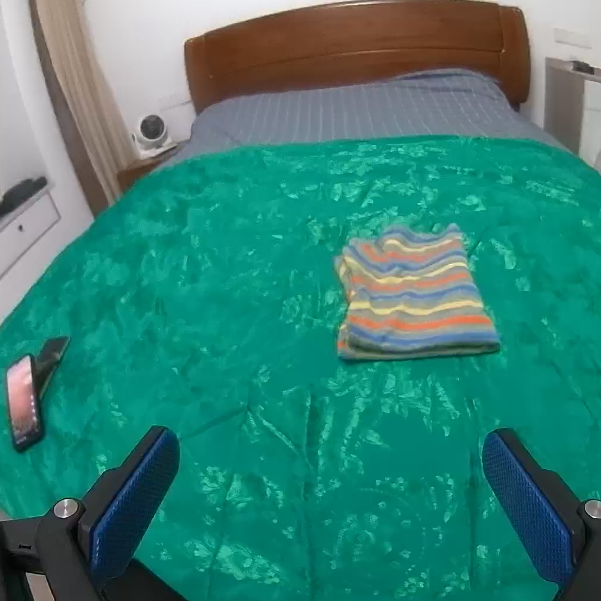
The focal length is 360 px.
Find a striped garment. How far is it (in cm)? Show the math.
Position in the image: (416, 293)
Edges: (345, 297), (476, 287)
Span in the image = sqrt((476 - 345)^2 + (297 - 287)^2) = 131 px
True span ≈ 16.8 cm
Distance = focal length * true span / span in the image = 360 * 16.8 / 131 = 46.2 cm
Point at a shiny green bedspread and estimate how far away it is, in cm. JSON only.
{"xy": [273, 347], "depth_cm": 43.7}
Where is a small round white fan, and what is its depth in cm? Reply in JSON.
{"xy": [150, 130], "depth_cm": 173.7}
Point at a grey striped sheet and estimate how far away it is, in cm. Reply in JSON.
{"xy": [363, 105], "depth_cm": 129.0}
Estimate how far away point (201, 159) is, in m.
1.16
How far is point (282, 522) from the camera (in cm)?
28.5
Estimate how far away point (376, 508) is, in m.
0.28
